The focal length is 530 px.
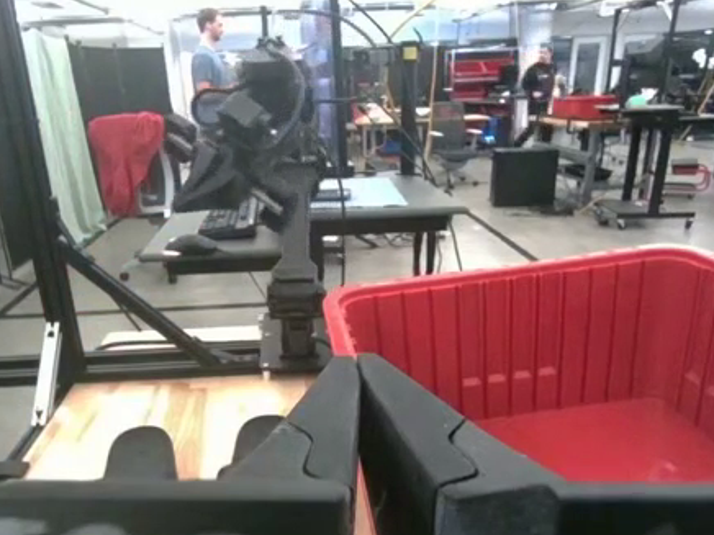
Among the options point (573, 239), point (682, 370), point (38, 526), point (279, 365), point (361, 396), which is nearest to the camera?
point (38, 526)

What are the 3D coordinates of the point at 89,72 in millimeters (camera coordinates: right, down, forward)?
(-2233, -1624, 4256)

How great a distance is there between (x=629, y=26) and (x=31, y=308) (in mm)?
5722

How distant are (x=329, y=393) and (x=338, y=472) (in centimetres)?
2.5

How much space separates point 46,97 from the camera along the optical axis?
140.20 inches

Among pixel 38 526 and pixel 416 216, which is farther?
pixel 416 216

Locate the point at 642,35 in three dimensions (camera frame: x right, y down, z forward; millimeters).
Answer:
(2706, -2216, 5378)

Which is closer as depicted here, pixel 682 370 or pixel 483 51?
pixel 682 370

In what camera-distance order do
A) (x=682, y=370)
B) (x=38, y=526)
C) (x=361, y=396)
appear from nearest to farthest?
(x=38, y=526) → (x=361, y=396) → (x=682, y=370)

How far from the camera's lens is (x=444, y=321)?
62.9cm

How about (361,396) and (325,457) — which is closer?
(325,457)

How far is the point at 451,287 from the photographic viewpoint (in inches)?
24.40

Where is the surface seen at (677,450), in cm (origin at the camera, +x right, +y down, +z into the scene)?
(35.5, 20.5, 61.9)

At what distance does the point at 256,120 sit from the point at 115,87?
4614 millimetres

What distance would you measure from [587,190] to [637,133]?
642 mm

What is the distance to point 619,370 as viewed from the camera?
69.4 centimetres

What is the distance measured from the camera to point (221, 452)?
2.120 feet

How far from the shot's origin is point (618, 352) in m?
0.69

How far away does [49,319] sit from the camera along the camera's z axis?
0.75 meters

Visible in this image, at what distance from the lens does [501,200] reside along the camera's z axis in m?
5.51

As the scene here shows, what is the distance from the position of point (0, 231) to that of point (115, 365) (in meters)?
3.26

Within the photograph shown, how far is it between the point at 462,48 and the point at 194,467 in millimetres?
5436

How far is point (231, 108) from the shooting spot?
0.57 m
